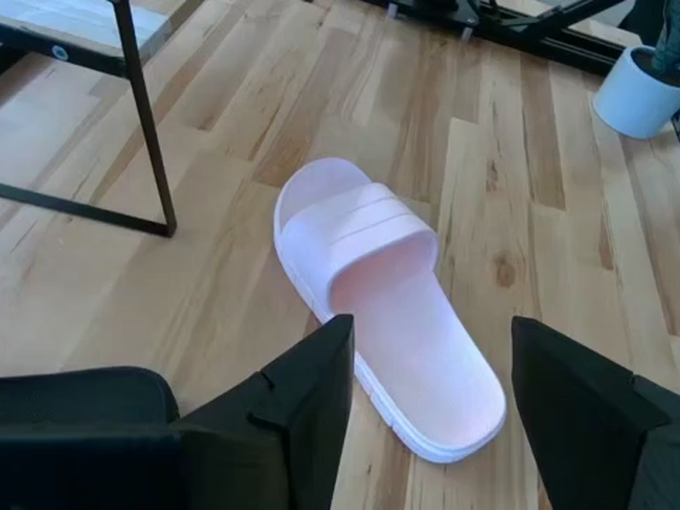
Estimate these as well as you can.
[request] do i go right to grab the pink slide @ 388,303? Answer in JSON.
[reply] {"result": false}
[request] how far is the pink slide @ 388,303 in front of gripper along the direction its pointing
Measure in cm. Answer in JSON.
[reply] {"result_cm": 21.6}
